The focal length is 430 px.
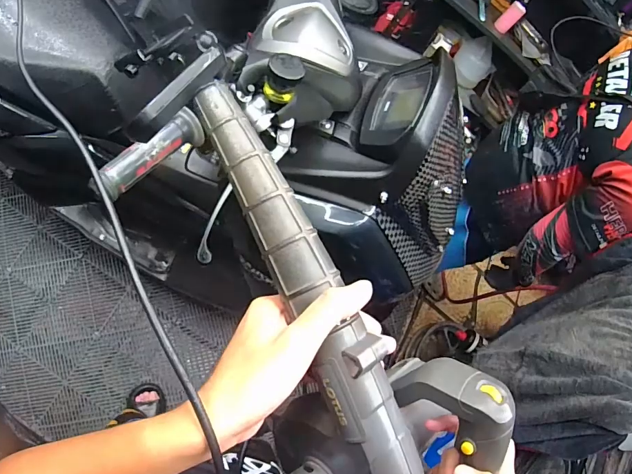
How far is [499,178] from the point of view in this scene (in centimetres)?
94.5

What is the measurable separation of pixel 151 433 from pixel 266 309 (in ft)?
0.377

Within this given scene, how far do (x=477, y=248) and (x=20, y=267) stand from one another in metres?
1.455

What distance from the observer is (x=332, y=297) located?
0.848ft

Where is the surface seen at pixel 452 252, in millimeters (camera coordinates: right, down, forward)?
(383, 41, 1138)

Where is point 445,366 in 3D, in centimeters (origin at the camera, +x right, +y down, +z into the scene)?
(11.0, 10.0, 32.3)

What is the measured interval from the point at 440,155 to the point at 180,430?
462 mm

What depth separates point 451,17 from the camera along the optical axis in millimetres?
1506

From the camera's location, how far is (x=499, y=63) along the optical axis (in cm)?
173.3

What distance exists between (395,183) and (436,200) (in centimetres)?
8.6

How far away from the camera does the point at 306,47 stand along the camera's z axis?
530mm

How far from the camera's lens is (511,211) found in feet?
3.110

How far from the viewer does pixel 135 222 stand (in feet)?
3.802

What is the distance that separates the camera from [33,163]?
2.750ft

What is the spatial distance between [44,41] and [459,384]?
942 mm

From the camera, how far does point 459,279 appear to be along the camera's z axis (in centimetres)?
192.0

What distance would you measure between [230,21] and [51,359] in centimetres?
125.2

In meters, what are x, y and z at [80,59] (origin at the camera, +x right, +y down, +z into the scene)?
(-0.471, -0.386, 0.734)
